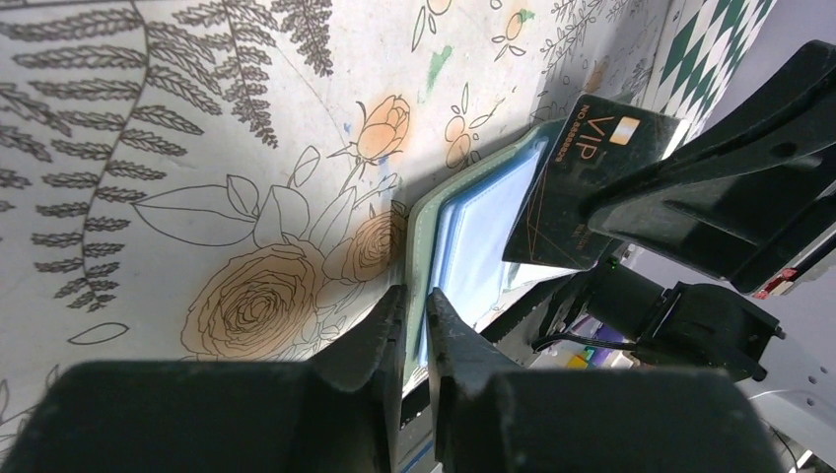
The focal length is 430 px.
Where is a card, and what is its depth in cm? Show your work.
Pixel: (590, 177)
Opposite edges: (540, 264), (636, 107)
Apparent size = sqrt((636 - 540)**2 + (264 - 107)**2) = 184 px
True size ~ 8.1 cm
Depth = focal length * true size / apparent size = 430 * 8.1 / 184 = 18.9 cm
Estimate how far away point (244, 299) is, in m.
0.105
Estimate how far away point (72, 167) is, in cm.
6.5
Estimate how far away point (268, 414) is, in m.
0.033
